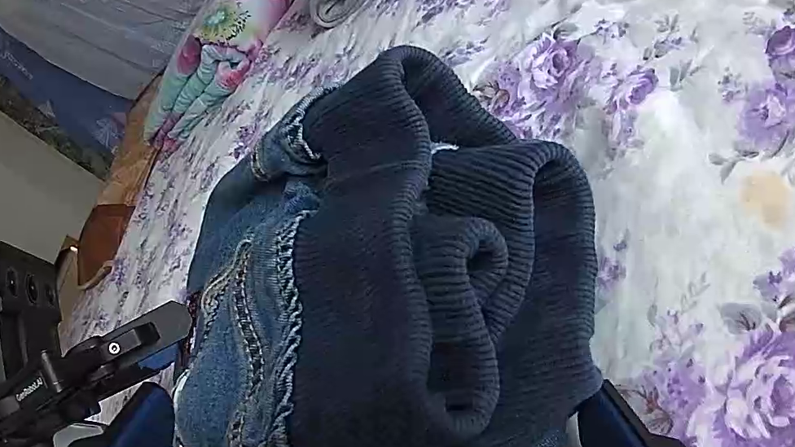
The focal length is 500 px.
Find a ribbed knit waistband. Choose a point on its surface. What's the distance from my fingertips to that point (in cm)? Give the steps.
Where the fingertips would meet: at (381, 384), depth ≈ 12.9 cm
Ribbed knit waistband: at (454, 260), depth ≈ 9.9 cm
Forward = object depth - fingertip depth = 9.9 - 12.9 = -3.0 cm
Right of the fingertips ≈ 1.4 cm
Down from the fingertips ≈ -3.4 cm
Total distance = sqrt(forward^2 + right^2 + down^2) = sqrt((-3.0)^2 + 1.4^2 + (-3.4)^2) = 4.7 cm
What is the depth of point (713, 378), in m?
0.093
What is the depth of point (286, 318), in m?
0.123
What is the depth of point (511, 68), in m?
0.215
